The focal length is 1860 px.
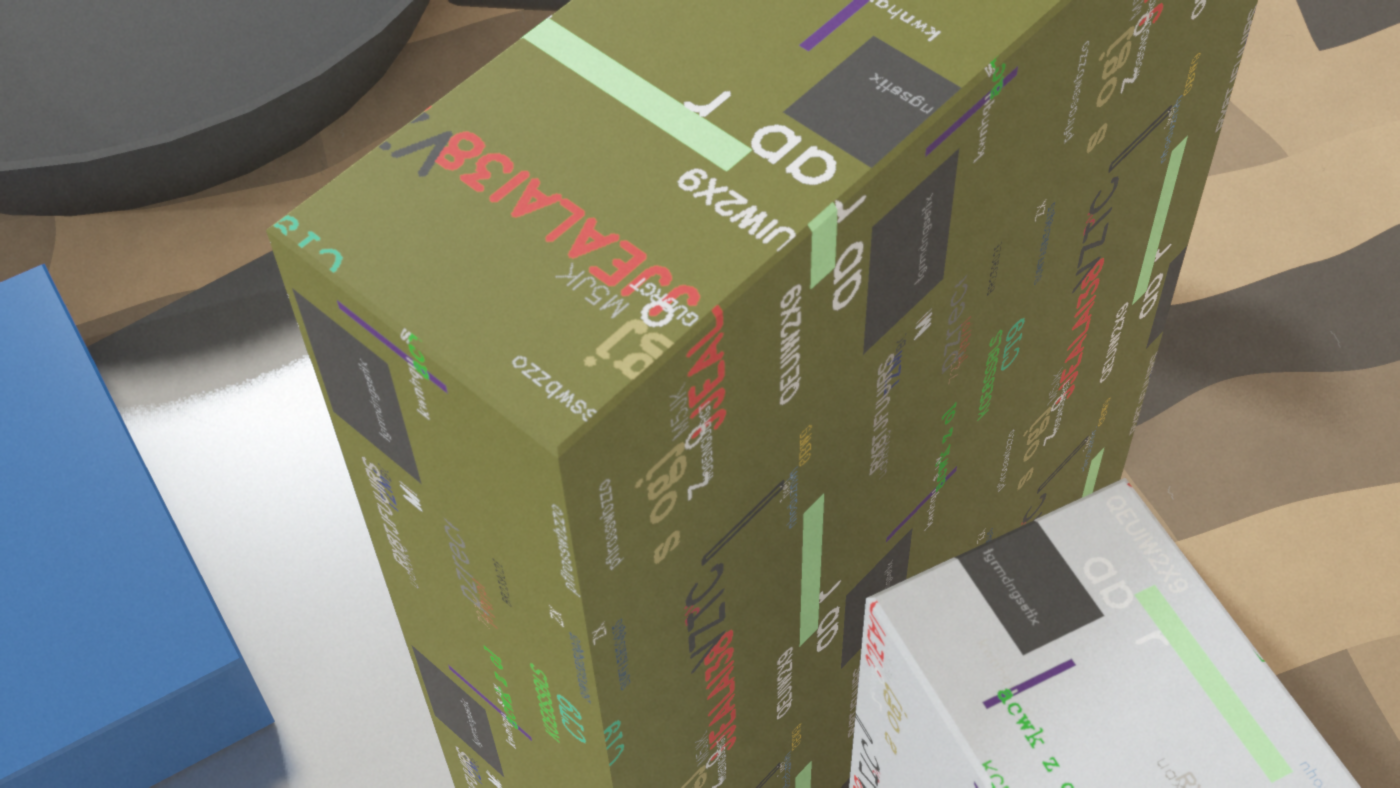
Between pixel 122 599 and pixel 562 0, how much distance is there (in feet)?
0.653

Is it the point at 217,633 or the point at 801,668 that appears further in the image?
the point at 217,633

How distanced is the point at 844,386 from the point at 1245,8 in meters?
0.108

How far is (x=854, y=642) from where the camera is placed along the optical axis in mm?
354

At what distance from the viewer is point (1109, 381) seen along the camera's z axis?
390 millimetres

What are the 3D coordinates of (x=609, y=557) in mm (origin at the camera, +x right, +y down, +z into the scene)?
(-12, 22, 245)

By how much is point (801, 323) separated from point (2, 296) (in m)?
0.276

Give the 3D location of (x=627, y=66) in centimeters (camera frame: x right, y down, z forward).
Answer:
(-1.0, -4.5, 25.3)

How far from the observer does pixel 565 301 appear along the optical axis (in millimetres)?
230

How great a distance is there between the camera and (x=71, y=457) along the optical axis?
42.7 centimetres

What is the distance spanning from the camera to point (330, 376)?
0.261m

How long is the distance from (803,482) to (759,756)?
0.274 feet

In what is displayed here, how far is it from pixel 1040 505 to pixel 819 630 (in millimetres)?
91

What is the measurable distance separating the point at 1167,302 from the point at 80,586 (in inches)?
9.54

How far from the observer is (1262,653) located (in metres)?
0.425

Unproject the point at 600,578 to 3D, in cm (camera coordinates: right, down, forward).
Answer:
(-1.3, 2.4, 24.6)

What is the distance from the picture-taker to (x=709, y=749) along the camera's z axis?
0.322 metres

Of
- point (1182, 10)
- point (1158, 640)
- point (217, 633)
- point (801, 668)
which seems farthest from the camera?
point (217, 633)

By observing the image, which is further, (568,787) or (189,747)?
(189,747)

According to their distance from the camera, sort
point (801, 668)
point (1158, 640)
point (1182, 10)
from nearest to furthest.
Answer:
point (1158, 640), point (1182, 10), point (801, 668)

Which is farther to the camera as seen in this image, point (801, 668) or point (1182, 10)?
point (801, 668)

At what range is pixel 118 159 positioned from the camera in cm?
46.8

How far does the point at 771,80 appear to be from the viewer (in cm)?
25.1
